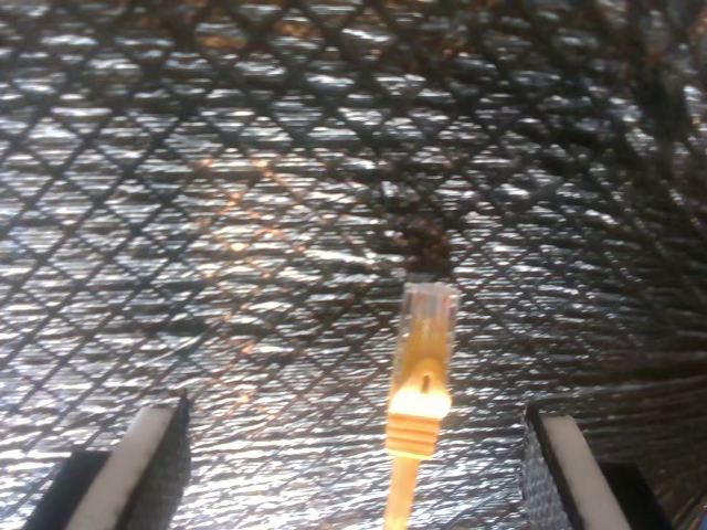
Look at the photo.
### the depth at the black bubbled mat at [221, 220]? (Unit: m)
0.134 meters

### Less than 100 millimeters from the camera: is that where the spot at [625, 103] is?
nope

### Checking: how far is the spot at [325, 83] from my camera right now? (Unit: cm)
12.2 centimeters

